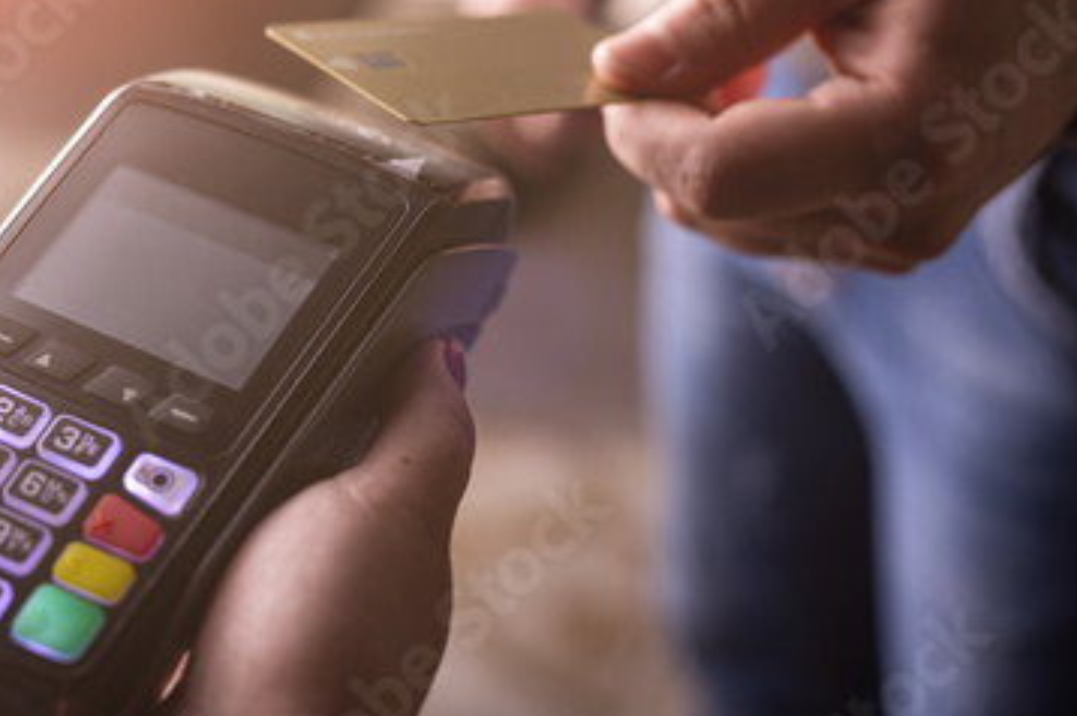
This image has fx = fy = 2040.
Q1. will need to grip the green button at pixel (x=58, y=624), how wide is it
Measure in mm. Number only.
A1. 18

Q2. Please report the distance between the lens and the payment terminal at pixel (x=127, y=398). Measure in mm. Number only.
A2. 416

Q3. How far does the gold credit card at pixel (x=458, y=64) extend at its longest (mm)? Number only.
A3. 82

Q4. Estimate the camera's range to the gold credit card at pixel (x=458, y=64). Measure in mm. Number only.
A4. 464

Q5. How far does the camera sit from the green button at pixel (x=58, y=624) (mm)? Number only.
A5. 398

Q6. What distance separates the payment terminal at pixel (x=127, y=398) from the green button at pixel (x=58, y=624) (mm)? Number only.
A6. 48

